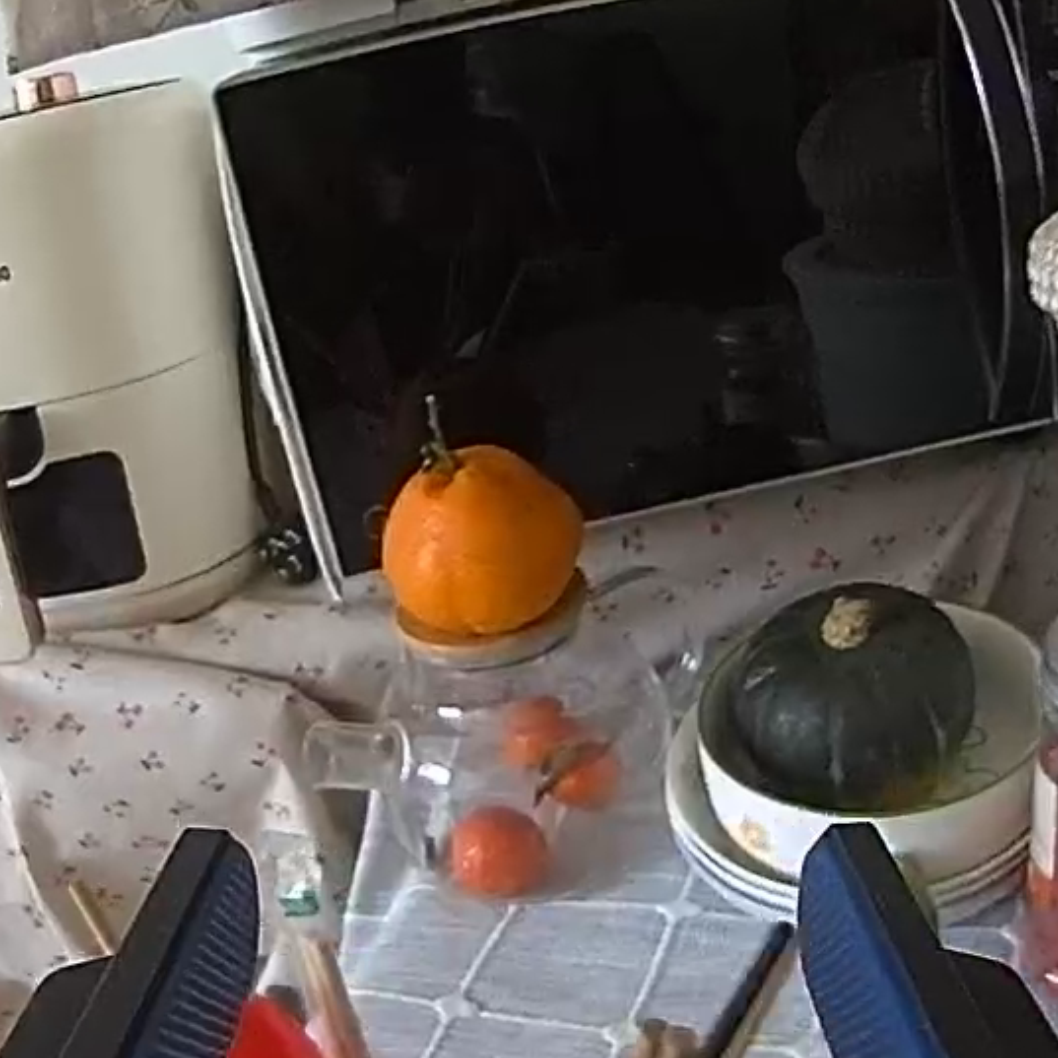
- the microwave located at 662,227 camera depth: 52.8 centimeters
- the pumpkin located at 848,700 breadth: 9.6 centimeters
